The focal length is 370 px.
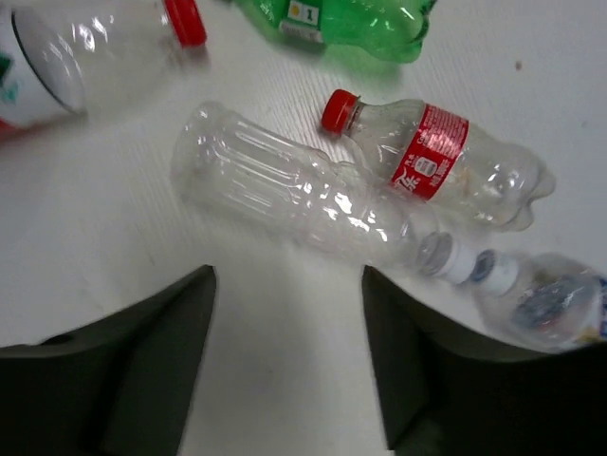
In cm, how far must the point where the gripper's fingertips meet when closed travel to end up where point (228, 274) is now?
14.3

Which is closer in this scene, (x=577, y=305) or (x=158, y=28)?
(x=577, y=305)

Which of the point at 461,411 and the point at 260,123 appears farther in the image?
the point at 260,123

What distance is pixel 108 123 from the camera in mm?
272

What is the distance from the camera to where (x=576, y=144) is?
298mm

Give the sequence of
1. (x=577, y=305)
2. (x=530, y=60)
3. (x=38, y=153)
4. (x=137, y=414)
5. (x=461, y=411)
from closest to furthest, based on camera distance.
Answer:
(x=461, y=411), (x=137, y=414), (x=577, y=305), (x=38, y=153), (x=530, y=60)

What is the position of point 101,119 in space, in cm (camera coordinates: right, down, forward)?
(-14.9, -8.4, 27.2)

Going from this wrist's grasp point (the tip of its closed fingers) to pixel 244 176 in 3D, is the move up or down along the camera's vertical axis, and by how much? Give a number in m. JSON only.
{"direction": "up", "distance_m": 0.060}

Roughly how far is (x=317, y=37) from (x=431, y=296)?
0.689 ft

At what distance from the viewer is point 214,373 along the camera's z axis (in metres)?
0.28

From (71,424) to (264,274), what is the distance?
222 mm

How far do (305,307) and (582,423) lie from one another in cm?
25.3

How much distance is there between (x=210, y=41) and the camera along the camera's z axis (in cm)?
27.6

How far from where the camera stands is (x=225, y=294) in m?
0.28

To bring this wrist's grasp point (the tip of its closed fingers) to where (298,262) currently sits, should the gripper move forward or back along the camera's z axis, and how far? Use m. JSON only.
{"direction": "forward", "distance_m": 0.136}

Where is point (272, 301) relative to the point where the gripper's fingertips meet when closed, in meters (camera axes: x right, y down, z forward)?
(-0.018, 0.035, 0.136)

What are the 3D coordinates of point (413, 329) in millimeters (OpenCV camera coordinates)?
(25, 22, 85)

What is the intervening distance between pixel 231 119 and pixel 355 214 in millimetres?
118

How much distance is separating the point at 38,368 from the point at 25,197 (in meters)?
0.28

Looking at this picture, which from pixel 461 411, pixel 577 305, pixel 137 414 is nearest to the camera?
pixel 461 411

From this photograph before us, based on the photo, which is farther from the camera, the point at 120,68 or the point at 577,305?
the point at 120,68

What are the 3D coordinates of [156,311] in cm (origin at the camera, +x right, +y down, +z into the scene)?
(-3.8, 2.0, 9.6)

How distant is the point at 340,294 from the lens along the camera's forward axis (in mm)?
288

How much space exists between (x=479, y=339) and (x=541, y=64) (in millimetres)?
307

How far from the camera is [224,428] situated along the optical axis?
286mm

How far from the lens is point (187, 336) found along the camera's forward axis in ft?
0.38

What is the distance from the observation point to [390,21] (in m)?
0.23
